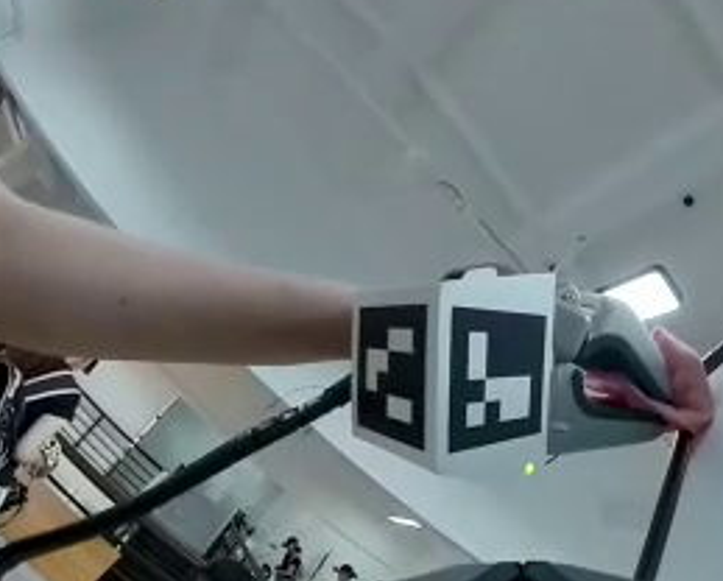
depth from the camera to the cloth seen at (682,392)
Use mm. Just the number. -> 204
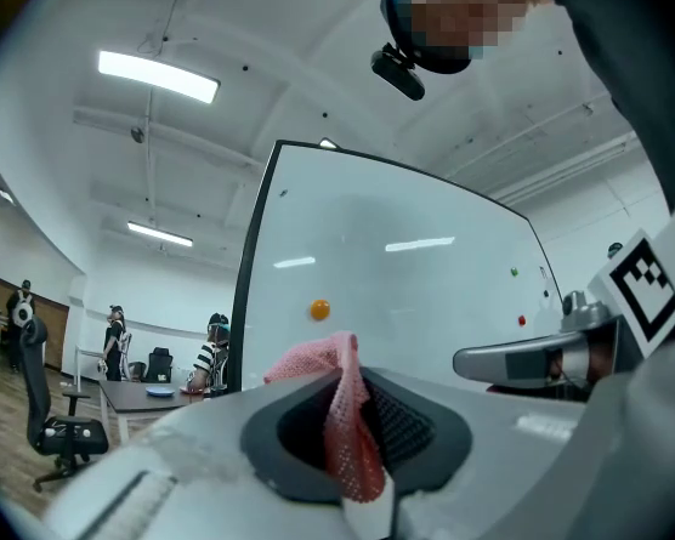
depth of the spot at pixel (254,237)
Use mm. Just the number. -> 294
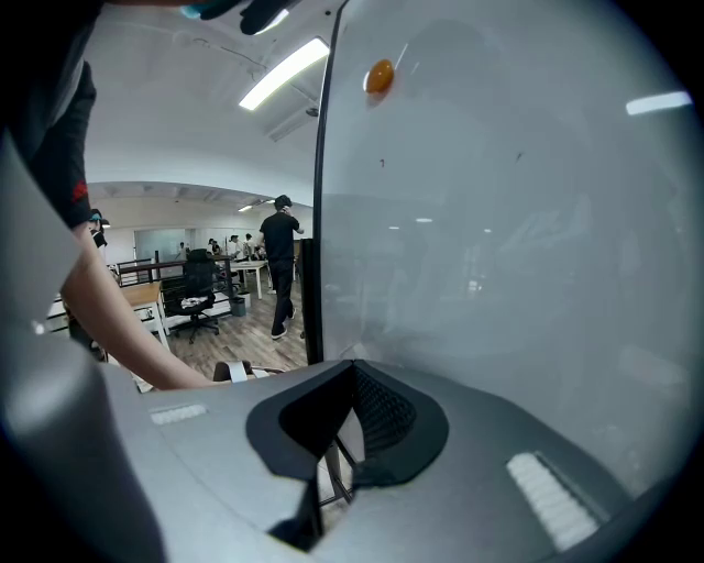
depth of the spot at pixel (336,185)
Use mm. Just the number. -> 142
